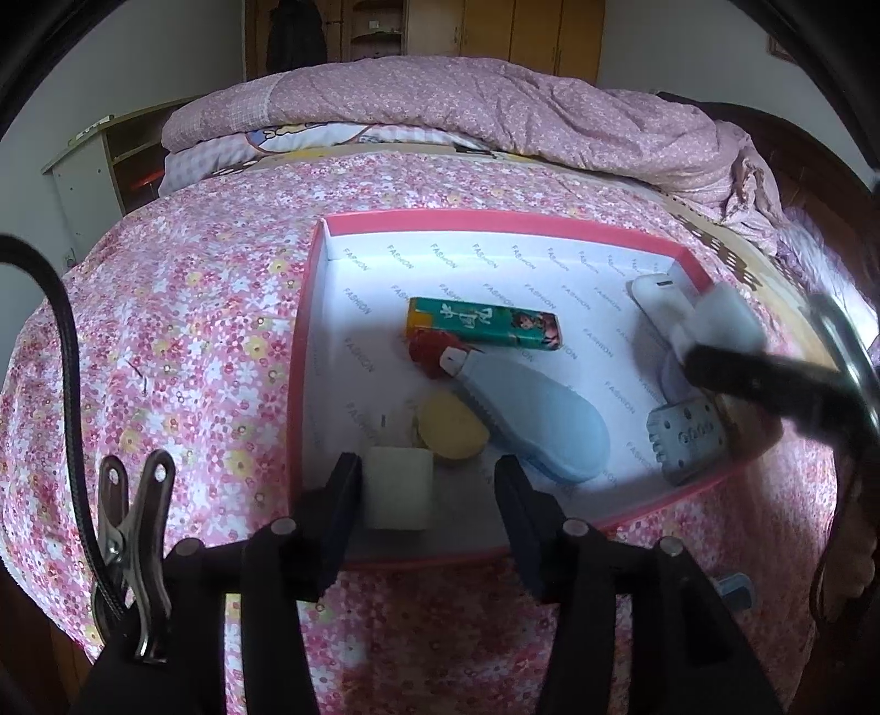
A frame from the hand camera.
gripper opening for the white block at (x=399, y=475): 0.023 meters
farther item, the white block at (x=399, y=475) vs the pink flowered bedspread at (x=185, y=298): the pink flowered bedspread
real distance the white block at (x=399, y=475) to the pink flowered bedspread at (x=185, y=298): 0.186 meters
